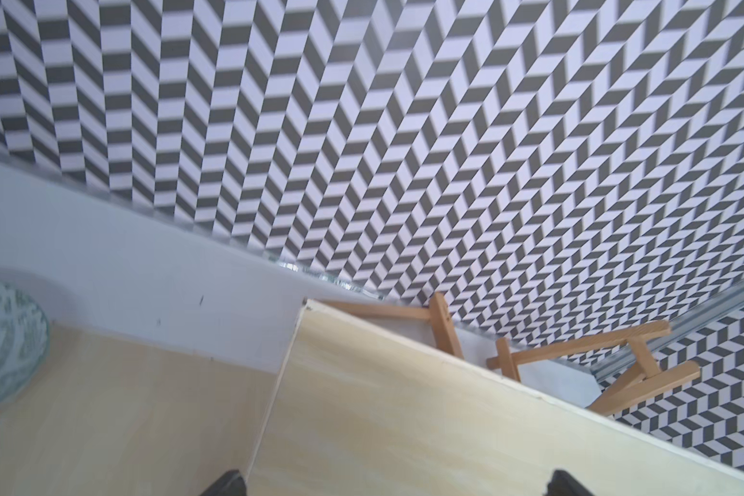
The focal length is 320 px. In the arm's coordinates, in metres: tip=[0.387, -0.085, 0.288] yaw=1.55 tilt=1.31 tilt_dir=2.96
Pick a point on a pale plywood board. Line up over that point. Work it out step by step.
Pale plywood board: pixel (82, 464)
Where the gripper would land: below the image
Error right in the image ≈ -0.119 m
Error up in the image ≈ 0.064 m
Image right, in the arm's axes = (cos(yaw), sin(yaw)) = (cos(1.55), sin(1.55)) = (0.021, 1.000)
Image up, in the arm's axes = (-sin(yaw), cos(yaw)) = (-1.000, 0.021)
Move = error right × image right + error up × image up = -0.119 × (0.021, 1.000) + 0.064 × (-1.000, 0.021) = (-0.066, -0.118) m
Goal = tip + move = (0.387, -0.085) + (-0.066, -0.118) = (0.321, -0.203) m
Distance to move = √((-0.066)² + (-0.118)²) = 0.135 m
Already lined up (within 0.02 m)? 0.135 ≥ 0.02, so no
